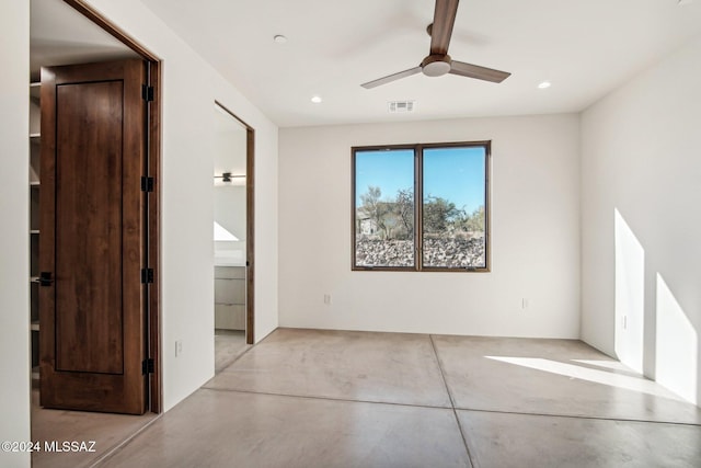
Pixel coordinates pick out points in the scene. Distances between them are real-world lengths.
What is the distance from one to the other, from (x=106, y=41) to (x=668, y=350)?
479 centimetres

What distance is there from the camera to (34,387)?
2705mm

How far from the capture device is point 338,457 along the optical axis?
1.88 metres

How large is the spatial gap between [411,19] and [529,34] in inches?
36.3

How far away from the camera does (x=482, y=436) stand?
208 cm

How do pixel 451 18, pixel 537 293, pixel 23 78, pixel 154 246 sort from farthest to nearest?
pixel 537 293 > pixel 154 246 > pixel 451 18 > pixel 23 78

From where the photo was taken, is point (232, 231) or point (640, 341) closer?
point (640, 341)

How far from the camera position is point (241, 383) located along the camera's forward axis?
2822mm

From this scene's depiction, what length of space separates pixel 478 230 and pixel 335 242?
188cm

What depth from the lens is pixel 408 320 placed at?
4285mm

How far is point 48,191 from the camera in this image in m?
2.31

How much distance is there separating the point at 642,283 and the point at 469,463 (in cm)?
246

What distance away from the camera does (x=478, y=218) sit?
13.9 feet

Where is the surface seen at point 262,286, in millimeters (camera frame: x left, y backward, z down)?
(1084, -4008, 646)

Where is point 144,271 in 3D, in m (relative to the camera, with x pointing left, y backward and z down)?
(1.44, -2.27, 0.26)

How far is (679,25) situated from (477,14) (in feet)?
4.88

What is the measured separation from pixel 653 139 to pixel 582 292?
1904 millimetres

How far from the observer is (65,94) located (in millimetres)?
2324

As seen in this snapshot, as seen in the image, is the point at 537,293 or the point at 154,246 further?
the point at 537,293

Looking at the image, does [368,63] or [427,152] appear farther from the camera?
[427,152]

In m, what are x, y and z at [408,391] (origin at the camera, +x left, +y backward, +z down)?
(-0.47, -2.67, 1.29)

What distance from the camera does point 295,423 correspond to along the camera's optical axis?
2213 mm

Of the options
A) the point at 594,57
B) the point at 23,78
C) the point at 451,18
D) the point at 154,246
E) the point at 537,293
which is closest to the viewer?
the point at 23,78
